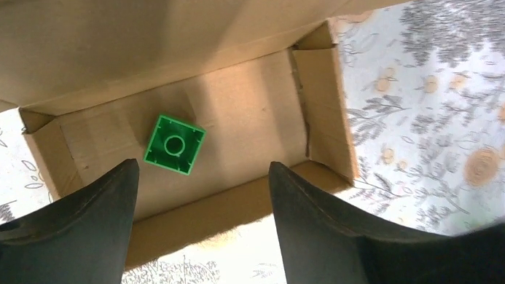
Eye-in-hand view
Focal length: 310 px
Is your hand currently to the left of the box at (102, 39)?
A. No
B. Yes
A

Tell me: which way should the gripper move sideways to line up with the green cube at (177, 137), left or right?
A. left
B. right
A

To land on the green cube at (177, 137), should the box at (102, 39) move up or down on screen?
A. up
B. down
B

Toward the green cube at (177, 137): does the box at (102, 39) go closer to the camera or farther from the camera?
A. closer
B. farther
B

